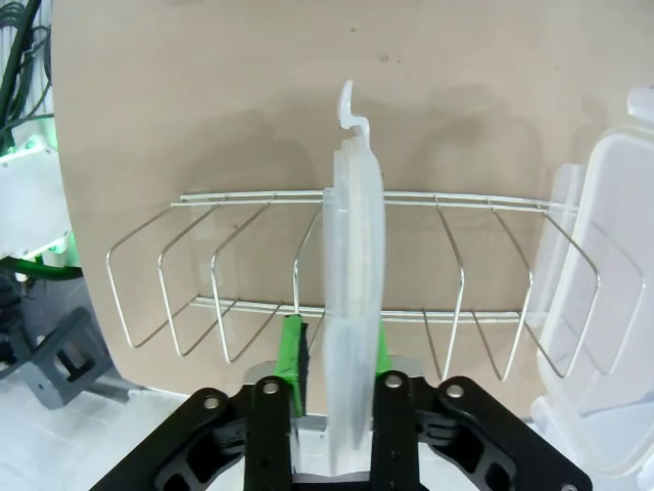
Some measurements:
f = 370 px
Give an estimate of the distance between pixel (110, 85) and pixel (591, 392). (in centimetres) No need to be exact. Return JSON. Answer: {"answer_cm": 41}
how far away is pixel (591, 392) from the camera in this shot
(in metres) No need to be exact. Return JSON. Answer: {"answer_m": 0.18}
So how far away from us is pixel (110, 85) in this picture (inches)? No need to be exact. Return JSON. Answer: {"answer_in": 10}
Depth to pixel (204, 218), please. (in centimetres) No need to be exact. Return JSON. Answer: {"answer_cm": 28}
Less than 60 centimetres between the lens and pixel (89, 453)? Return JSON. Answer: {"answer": false}
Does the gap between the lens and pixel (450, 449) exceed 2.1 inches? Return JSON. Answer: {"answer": true}
